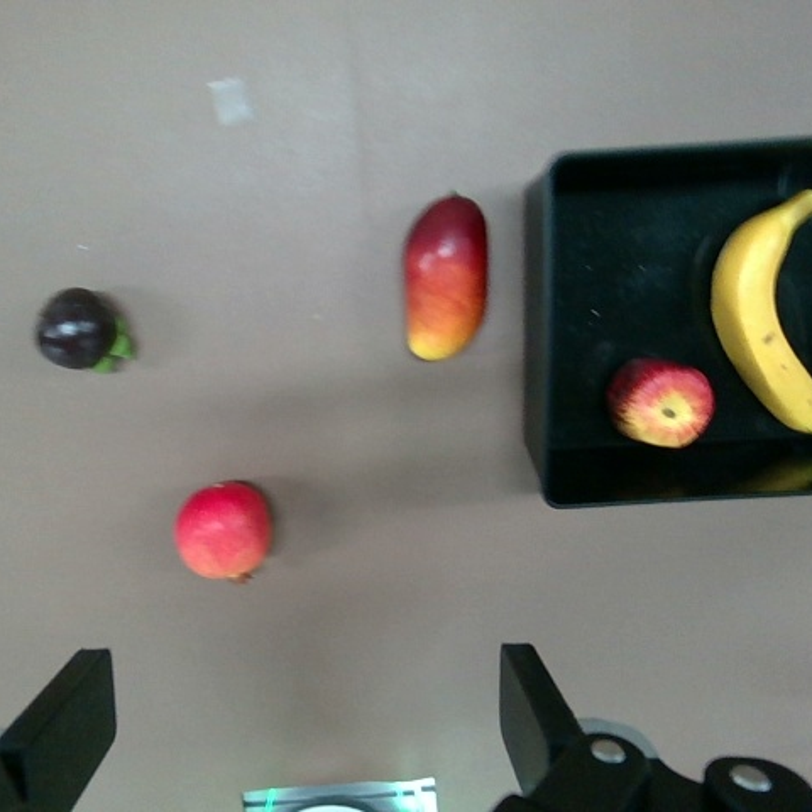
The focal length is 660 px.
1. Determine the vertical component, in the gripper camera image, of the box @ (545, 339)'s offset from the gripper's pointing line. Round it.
up by 3 inches
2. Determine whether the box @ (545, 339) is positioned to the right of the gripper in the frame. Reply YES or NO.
YES
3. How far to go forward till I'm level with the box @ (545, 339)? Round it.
approximately 11 inches
